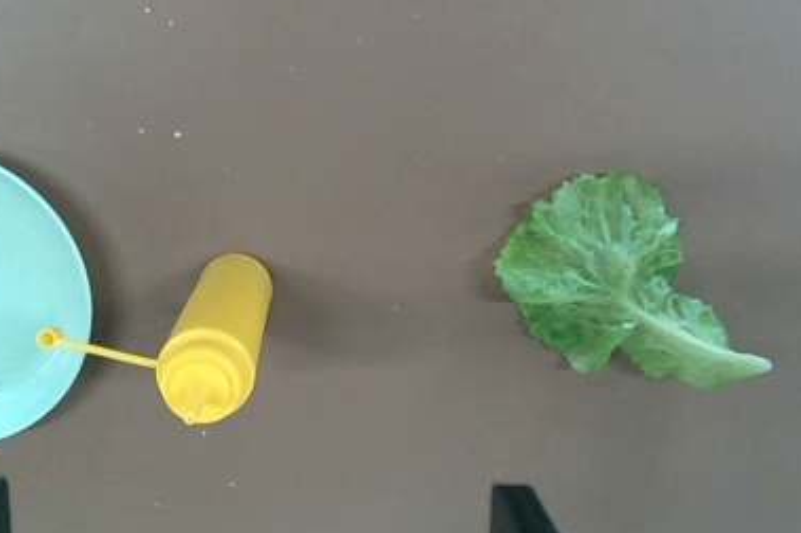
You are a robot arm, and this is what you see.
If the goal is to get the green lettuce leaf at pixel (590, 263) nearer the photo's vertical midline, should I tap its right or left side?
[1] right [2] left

1

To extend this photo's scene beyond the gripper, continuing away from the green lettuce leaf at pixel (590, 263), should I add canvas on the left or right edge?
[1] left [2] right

1

